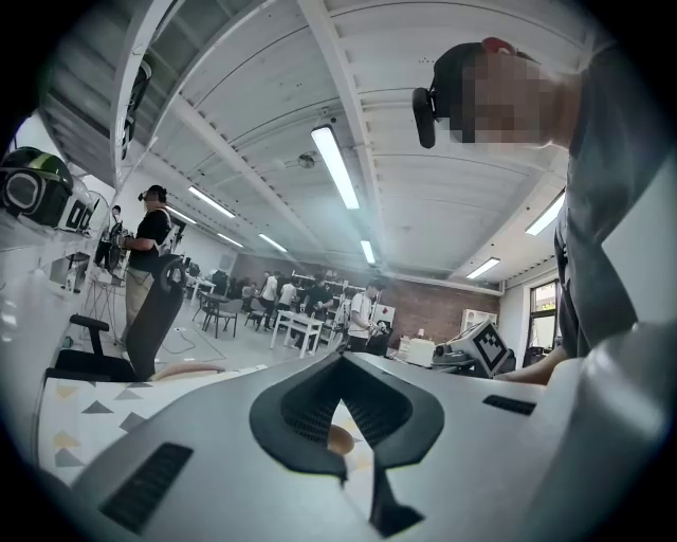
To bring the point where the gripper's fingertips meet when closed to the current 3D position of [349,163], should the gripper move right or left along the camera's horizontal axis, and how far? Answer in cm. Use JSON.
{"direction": "right", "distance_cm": 13.7}

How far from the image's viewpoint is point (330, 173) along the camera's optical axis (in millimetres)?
1644

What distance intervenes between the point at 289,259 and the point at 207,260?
280.3 centimetres

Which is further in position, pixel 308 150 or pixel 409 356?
pixel 308 150

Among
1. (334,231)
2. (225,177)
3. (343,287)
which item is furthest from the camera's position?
(343,287)

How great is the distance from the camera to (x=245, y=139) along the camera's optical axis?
1.65 m

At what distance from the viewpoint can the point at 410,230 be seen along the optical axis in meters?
2.90

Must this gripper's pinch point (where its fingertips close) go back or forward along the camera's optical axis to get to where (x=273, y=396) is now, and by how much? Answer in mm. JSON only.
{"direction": "back", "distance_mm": 53}

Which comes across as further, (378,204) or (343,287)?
(343,287)

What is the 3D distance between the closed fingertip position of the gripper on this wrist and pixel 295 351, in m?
3.52

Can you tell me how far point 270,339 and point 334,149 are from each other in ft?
12.23

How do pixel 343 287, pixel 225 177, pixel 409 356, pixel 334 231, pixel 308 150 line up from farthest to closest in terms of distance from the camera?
pixel 343 287 → pixel 334 231 → pixel 225 177 → pixel 308 150 → pixel 409 356

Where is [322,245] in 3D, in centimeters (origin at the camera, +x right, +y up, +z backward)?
(-50.0, 79.0, -479.9)

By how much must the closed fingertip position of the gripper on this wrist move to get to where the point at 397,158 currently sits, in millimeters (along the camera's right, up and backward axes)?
(676, 1368, -1458)

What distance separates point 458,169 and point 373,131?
106.3 cm

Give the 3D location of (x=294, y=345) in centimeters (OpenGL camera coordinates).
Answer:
(-101.1, -172.6, -340.4)

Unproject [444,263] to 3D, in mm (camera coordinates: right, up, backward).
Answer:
(2799, 207, -3740)

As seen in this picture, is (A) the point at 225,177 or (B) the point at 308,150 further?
(A) the point at 225,177

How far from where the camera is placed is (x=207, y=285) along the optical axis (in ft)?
12.20

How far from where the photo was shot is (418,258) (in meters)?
3.94

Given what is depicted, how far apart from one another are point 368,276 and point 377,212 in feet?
7.75

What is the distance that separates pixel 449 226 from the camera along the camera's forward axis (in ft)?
7.92

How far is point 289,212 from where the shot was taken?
3326 millimetres

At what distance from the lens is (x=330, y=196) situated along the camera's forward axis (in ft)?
8.60

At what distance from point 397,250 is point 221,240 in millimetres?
5592

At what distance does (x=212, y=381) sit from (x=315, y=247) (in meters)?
4.50

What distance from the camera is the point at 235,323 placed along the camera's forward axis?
2.75 meters
